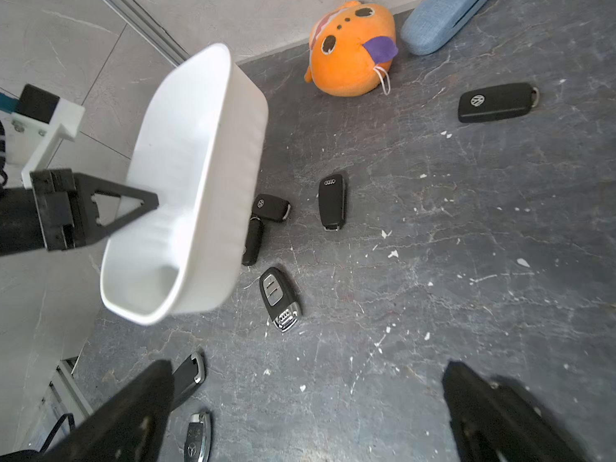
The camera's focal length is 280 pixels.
Q1. If columns are counted from the image's right edge, is the Audi key at <281, 299>'s column number minus the VW key at <494, 103>'s negative or positive?
A1. Positive

Q2. A robot computes the horizontal offset from the VW key at <494, 103> to the orange plush toy in image pixels, with x increasing rightward. Is that offset positive or negative?
A2. Negative

Q3. Suppose the picture is rotated 360 degrees. Which side of the gripper would the orange plush toy then be on, right or left?
A3. Right

